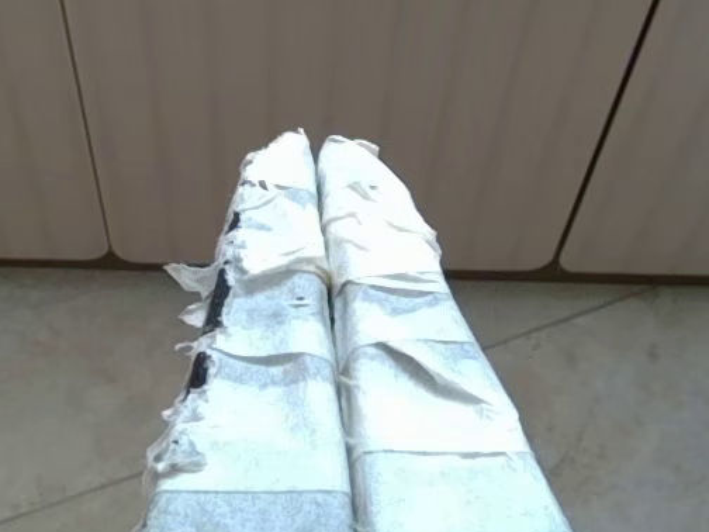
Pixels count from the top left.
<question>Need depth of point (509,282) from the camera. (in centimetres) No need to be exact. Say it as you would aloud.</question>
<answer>ninety-five centimetres</answer>
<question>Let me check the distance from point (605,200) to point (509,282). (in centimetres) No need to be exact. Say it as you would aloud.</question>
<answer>sixteen centimetres</answer>
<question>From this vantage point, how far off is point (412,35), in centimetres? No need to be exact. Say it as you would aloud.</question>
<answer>sixty-seven centimetres</answer>
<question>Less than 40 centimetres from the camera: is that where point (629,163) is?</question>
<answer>no</answer>
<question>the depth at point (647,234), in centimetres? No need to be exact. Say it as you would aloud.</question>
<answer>eighty-seven centimetres</answer>
